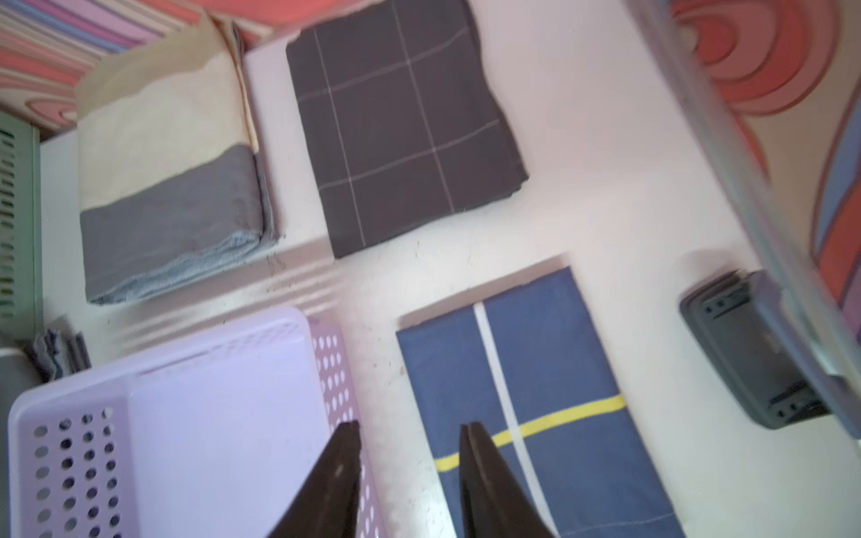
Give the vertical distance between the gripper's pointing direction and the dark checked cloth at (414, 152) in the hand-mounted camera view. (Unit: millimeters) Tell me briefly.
51 mm up in the wrist view.
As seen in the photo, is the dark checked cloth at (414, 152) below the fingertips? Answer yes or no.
No.
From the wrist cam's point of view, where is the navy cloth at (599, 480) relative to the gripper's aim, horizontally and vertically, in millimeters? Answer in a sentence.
Move the gripper 139 mm right and 154 mm down.
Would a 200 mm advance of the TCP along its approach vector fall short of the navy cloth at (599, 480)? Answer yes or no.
no
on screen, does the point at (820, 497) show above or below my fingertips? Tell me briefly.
The point at (820, 497) appears below the fingertips in the picture.
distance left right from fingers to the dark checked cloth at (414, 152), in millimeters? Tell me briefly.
8 mm left, roughly.
